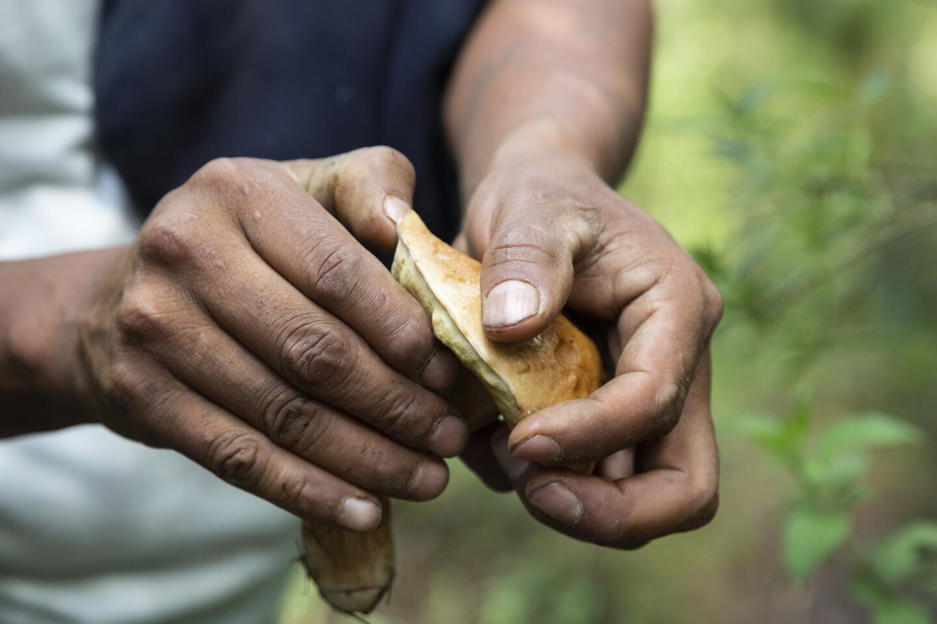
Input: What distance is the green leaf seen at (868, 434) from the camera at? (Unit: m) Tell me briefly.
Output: 0.438 m from the camera.
